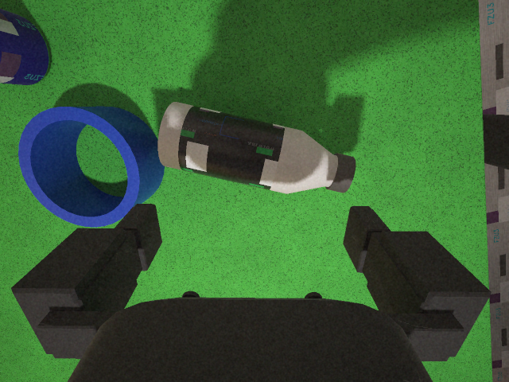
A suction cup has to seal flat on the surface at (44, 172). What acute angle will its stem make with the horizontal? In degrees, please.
0 deg
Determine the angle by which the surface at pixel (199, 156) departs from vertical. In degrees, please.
76 deg
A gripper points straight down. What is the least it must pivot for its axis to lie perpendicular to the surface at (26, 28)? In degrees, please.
90 deg
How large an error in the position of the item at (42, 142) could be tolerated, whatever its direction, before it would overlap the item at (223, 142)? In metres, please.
0.014 m
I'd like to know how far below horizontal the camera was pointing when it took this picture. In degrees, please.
71 deg
